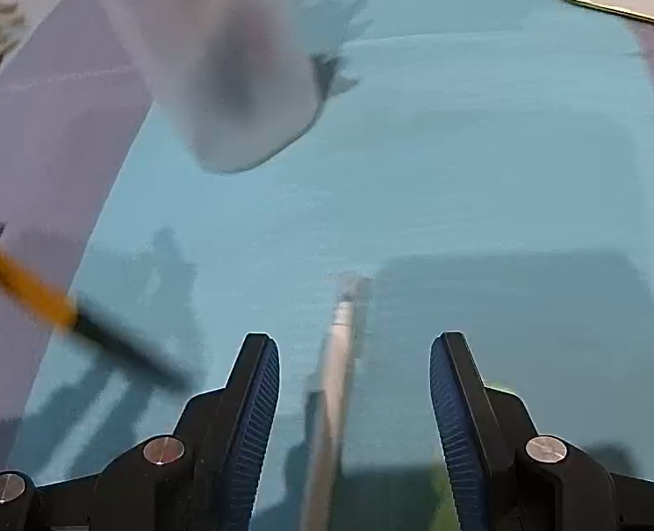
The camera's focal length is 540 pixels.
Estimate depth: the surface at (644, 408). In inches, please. ~5.6 inches
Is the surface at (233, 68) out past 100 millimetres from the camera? Yep
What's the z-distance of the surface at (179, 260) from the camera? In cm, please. ~21.1 centimetres
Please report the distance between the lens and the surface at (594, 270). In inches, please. ~6.7 inches
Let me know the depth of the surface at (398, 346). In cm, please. ~17.4 centimetres
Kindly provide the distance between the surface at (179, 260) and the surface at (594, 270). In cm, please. ~15.6 centimetres
